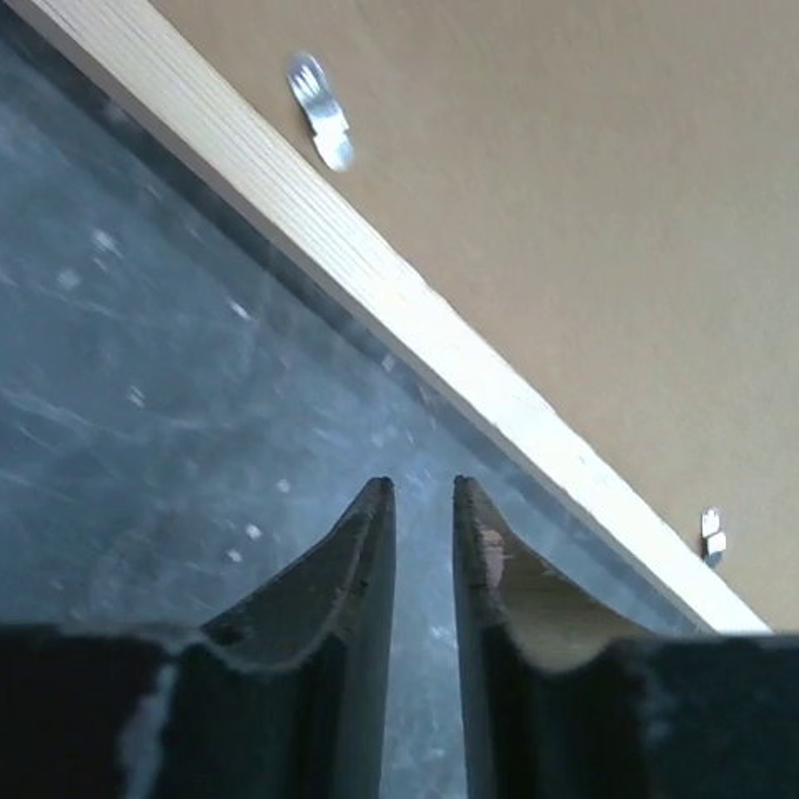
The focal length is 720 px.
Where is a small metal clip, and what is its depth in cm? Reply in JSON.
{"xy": [308, 84], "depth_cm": 15.2}
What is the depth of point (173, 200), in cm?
15.5
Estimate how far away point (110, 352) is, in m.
0.156
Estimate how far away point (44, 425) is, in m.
0.153
